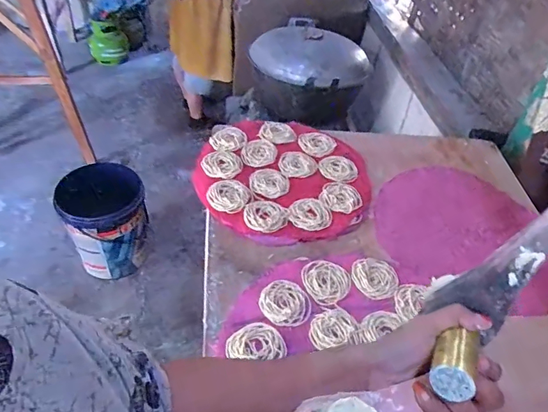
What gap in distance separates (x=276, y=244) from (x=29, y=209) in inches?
62.90

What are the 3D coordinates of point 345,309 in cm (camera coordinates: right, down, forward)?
(10.5, 15.4, 65.5)

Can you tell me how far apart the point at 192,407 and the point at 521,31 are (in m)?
1.241

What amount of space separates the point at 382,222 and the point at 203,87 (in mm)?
1895

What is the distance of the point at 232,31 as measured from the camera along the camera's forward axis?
2034mm

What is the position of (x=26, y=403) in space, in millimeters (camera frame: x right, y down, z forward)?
(-126, 100, 225)

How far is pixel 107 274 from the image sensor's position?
5.632ft

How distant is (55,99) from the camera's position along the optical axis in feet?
7.885

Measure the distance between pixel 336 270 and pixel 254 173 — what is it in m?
0.259

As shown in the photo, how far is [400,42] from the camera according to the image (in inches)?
68.13

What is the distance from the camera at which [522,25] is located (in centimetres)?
116.4

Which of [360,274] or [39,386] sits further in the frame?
[360,274]

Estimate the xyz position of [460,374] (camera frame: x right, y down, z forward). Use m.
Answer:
(0.141, 0.127, 0.334)

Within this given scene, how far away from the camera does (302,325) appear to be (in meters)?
0.630

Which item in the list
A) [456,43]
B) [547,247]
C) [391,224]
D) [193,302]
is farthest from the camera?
[193,302]

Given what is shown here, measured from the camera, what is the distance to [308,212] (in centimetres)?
78.5

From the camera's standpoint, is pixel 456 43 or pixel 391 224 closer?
pixel 391 224

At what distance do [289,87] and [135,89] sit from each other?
1397 mm

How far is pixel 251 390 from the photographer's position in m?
0.400

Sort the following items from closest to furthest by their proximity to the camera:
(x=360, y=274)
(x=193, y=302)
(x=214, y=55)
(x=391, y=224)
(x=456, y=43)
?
(x=360, y=274) < (x=391, y=224) < (x=456, y=43) < (x=193, y=302) < (x=214, y=55)

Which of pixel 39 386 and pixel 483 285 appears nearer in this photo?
pixel 39 386

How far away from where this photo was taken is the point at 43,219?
1.937 meters

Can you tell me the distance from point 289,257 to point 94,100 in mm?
2281
